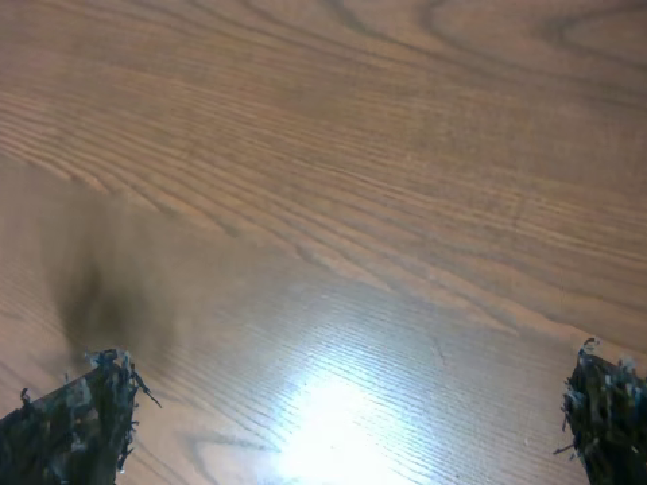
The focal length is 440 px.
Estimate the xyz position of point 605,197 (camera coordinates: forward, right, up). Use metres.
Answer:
(0.330, 0.220, 0.035)

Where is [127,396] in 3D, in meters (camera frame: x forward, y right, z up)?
(0.100, -0.044, -0.035)

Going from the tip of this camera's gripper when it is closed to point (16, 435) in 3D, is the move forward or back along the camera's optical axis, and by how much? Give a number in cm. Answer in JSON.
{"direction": "back", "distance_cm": 2.4}

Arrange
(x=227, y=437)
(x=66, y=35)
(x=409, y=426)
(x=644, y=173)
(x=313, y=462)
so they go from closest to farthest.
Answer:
(x=644, y=173), (x=409, y=426), (x=313, y=462), (x=227, y=437), (x=66, y=35)

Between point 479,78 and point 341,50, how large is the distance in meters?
0.130

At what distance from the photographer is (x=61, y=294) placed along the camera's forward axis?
0.526 metres

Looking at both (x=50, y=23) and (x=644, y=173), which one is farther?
(x=50, y=23)

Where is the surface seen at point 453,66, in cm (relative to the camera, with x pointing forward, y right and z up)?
(37.4, 11.3, 15.3)

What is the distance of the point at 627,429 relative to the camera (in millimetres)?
70

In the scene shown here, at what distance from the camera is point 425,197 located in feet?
1.245

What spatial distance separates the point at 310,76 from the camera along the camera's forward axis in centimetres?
42.1

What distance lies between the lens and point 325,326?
0.409 m

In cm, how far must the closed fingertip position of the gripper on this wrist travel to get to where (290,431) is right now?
35.7

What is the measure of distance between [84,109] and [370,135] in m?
0.351

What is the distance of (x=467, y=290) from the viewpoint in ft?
1.198

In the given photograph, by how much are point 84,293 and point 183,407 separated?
7.12 inches

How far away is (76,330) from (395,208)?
0.397 metres

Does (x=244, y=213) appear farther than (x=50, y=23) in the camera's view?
No

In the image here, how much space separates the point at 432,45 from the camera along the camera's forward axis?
0.381 meters

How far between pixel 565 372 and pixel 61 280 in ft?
1.767

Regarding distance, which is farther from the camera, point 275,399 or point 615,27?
point 275,399

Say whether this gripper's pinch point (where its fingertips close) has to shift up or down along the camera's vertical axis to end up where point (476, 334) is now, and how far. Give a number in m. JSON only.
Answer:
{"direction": "down", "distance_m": 0.043}

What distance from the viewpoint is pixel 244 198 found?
442 millimetres

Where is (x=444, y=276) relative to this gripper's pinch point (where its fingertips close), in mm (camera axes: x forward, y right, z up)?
(277, 101, 5)

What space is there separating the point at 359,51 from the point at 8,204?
1.558 feet

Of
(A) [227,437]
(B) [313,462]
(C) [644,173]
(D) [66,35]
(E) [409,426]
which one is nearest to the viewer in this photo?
(C) [644,173]

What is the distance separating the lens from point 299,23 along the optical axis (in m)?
0.426
